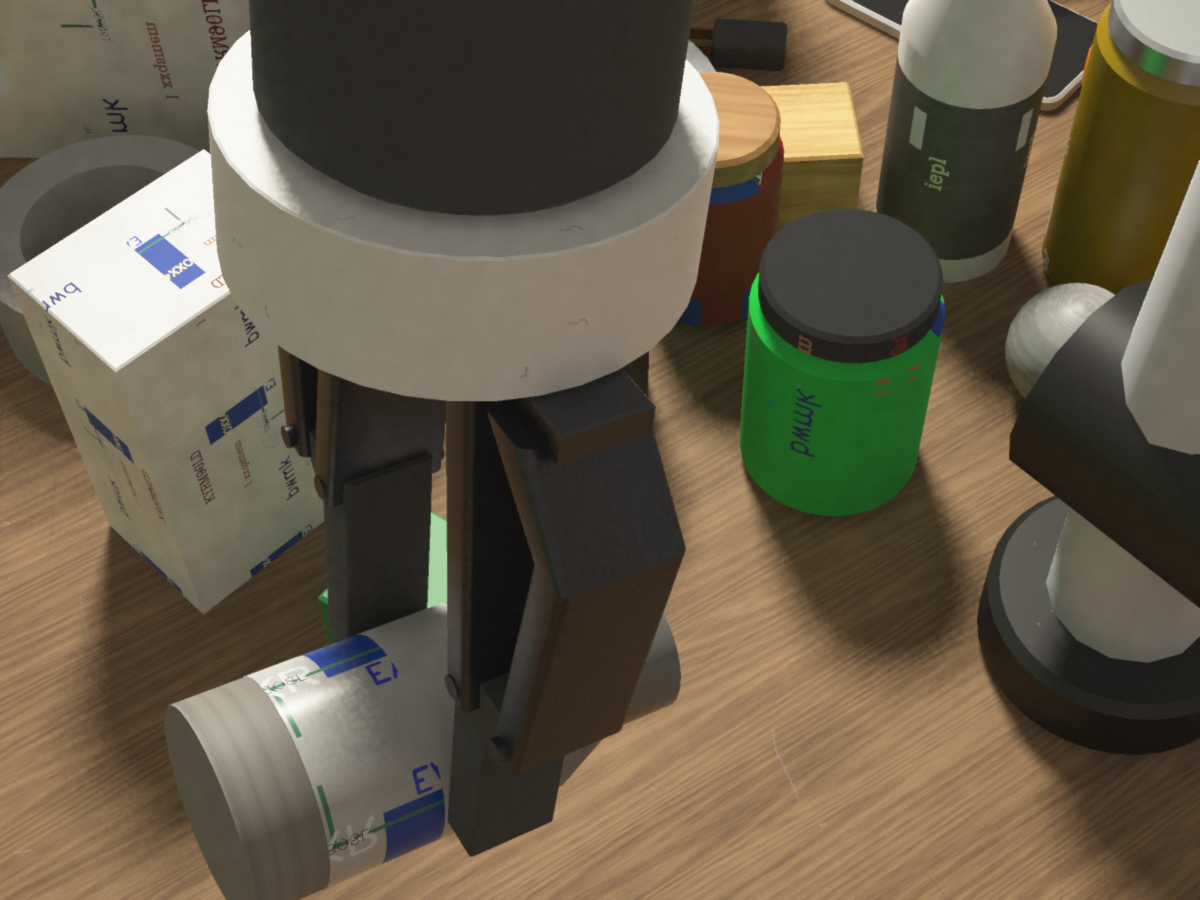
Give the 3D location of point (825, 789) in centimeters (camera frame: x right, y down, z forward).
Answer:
(8.4, 12.7, 68.3)

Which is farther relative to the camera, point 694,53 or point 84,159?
point 694,53

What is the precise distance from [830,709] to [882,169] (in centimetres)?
25.7

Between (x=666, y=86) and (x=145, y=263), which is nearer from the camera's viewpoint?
(x=666, y=86)

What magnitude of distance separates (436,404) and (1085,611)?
39.5 centimetres

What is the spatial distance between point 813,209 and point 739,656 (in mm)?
230

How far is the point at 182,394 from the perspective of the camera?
0.644m

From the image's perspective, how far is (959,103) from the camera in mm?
750

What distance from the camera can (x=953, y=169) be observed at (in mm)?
778

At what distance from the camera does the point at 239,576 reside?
737 mm

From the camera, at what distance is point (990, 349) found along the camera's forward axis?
810mm

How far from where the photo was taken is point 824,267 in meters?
0.688

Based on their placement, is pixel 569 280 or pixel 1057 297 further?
pixel 1057 297

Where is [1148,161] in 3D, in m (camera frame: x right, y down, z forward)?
(0.221, -0.116, 0.738)

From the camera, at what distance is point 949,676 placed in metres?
0.711

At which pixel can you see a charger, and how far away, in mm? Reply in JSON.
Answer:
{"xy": [744, 44], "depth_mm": 909}

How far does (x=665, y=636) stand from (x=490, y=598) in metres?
0.081

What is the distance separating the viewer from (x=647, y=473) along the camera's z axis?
26.5 cm
